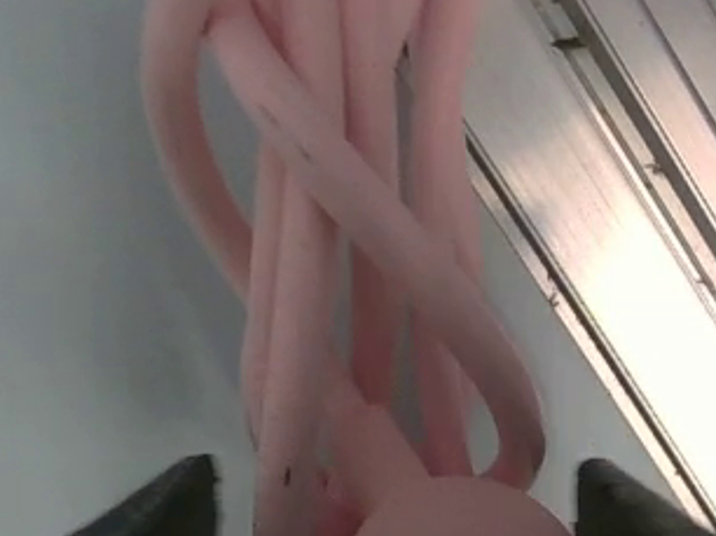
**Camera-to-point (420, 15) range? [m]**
Its depth is about 0.134 m.

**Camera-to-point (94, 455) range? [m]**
Its depth is about 0.160 m.

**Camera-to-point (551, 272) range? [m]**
Its depth is about 0.160 m.

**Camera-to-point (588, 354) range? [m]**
Its depth is about 0.161 m.

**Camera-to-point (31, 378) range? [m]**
Its depth is about 0.158 m.

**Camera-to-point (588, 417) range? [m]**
Its depth is about 0.161 m.

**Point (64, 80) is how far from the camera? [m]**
Estimated at 0.154 m.

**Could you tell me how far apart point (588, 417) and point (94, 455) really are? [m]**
Straight line: 0.088 m.

